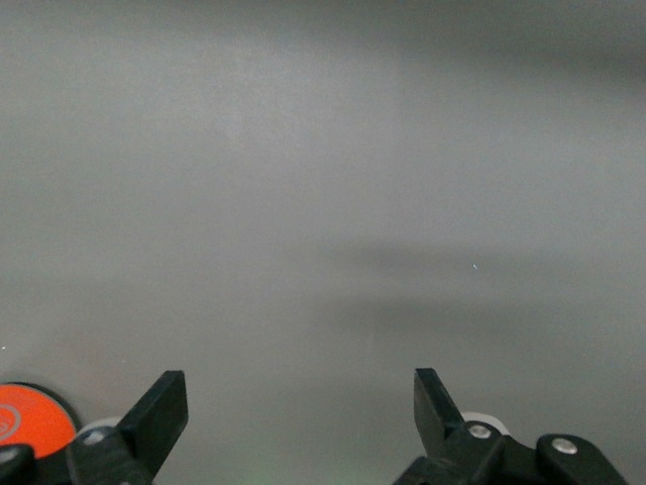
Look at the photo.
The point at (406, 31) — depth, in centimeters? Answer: About 49.3 centimeters
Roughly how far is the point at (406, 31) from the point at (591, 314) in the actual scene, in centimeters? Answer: About 48.2 centimeters
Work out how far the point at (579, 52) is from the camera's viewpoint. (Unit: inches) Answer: About 19.5 inches
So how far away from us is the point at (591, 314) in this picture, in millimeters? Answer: About 577 millimeters
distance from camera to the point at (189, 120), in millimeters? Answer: About 522 millimeters
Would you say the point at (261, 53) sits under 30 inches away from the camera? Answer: Yes
